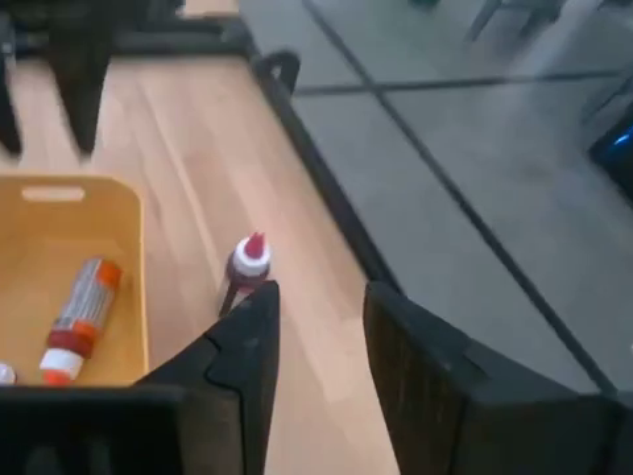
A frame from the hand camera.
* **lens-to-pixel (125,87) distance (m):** 0.5
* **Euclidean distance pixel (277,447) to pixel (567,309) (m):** 1.7
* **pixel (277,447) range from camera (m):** 0.3
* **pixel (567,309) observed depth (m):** 1.8
